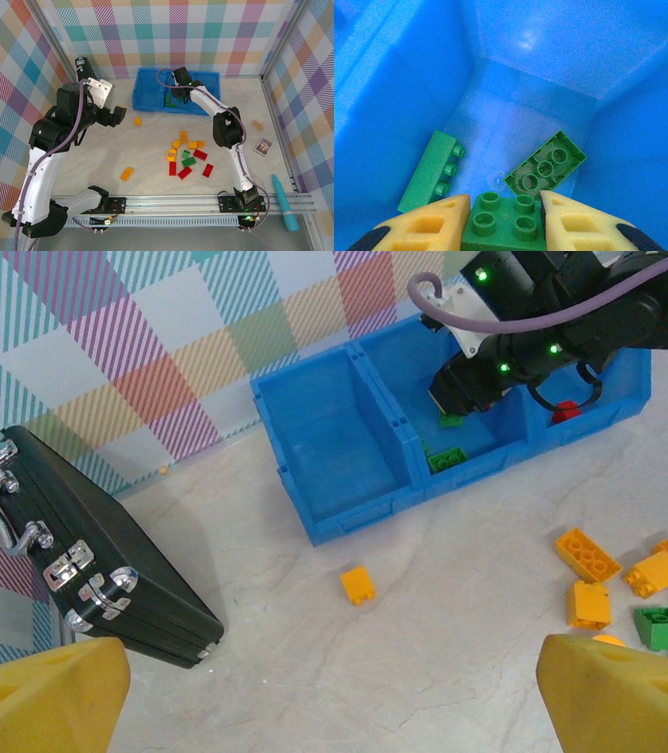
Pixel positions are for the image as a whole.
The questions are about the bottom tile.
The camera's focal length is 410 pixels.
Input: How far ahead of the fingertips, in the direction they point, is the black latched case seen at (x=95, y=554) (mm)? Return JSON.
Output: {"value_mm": 223}
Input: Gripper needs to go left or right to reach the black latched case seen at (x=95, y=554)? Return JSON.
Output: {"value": "left"}
